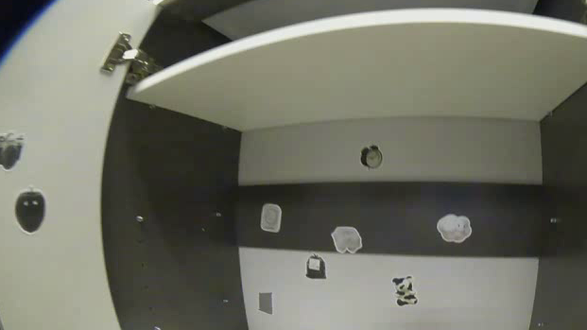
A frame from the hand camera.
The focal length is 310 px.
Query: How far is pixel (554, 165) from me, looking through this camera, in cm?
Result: Around 29.1 cm.
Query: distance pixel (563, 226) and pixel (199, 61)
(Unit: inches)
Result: About 18.0 in apart.
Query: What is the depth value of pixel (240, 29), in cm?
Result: Approximately 43.9 cm.
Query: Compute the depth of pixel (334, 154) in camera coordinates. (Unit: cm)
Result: 49.0 cm or so.
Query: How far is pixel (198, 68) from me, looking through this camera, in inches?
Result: Depth: 11.2 in.
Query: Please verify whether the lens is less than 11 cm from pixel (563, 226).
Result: No
